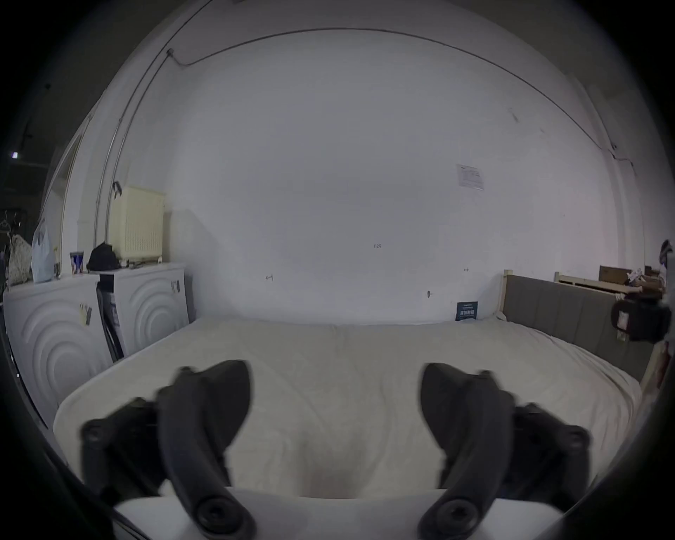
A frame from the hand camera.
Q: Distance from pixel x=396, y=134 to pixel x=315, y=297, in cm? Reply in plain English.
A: Going straight from pixel x=315, y=297 to pixel x=396, y=134 covers 116.6 cm.
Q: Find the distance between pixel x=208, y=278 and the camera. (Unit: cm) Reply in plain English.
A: Pixel x=208, y=278 sits 119.0 cm from the camera.
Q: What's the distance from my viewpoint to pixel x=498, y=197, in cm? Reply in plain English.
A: The camera sees pixel x=498, y=197 at a depth of 107.7 cm.
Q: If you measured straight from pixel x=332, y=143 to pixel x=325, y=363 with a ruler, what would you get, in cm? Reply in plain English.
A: The distance separating pixel x=332, y=143 and pixel x=325, y=363 is roughly 120.3 cm.
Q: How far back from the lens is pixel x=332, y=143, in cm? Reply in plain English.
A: Measured from the camera, pixel x=332, y=143 is 108.5 cm away.
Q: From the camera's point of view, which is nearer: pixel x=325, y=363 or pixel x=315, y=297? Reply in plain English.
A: Checking pixel x=325, y=363 against pixel x=315, y=297, the one with less depth is pixel x=325, y=363.
